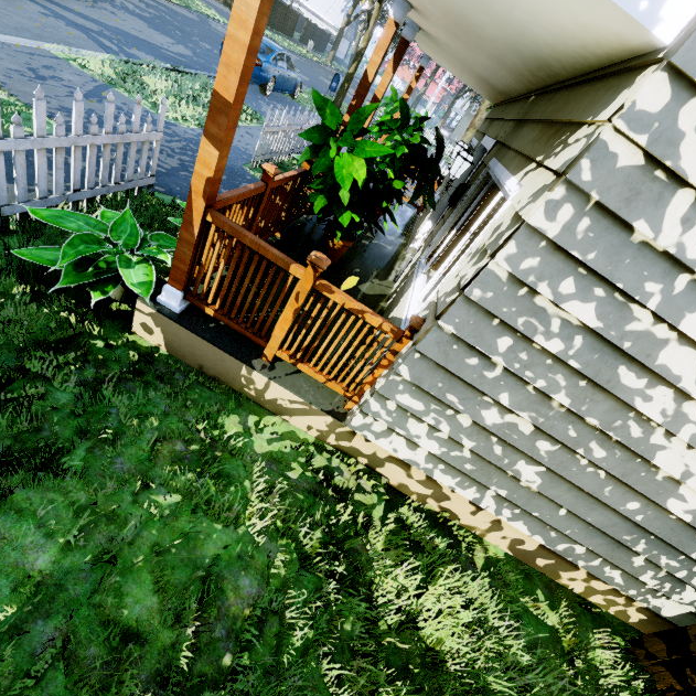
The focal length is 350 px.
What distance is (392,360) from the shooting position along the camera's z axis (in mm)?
2731

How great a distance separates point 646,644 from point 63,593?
471 centimetres

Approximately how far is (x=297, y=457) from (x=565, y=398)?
2075 millimetres

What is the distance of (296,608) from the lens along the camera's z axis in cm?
218

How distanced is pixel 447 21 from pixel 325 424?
13.7 ft

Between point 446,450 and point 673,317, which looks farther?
point 446,450

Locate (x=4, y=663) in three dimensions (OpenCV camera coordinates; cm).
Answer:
(-153, 140, 157)

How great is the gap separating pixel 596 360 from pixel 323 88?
2678 centimetres

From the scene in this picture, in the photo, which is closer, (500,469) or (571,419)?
(571,419)

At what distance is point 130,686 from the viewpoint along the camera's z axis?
1.69 meters

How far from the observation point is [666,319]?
1940 millimetres

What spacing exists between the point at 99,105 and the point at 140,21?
29.3ft

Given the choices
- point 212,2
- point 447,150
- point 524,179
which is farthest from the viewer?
point 447,150

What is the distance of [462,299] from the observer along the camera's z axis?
85.8 inches

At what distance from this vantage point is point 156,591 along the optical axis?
1971 millimetres

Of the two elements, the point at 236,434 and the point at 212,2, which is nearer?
the point at 236,434

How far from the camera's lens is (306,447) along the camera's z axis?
3.11 metres

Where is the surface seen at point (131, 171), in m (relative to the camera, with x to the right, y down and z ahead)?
(-2.60, -2.12, 4.27)

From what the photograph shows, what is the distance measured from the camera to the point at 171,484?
7.63 feet

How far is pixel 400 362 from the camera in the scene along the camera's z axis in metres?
2.55

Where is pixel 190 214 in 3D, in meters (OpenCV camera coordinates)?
(-1.10, -0.93, 2.47)

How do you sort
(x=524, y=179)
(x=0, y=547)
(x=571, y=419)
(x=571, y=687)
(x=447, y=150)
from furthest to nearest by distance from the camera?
(x=447, y=150) > (x=571, y=687) > (x=571, y=419) > (x=524, y=179) > (x=0, y=547)

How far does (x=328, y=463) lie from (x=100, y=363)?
1.98 metres
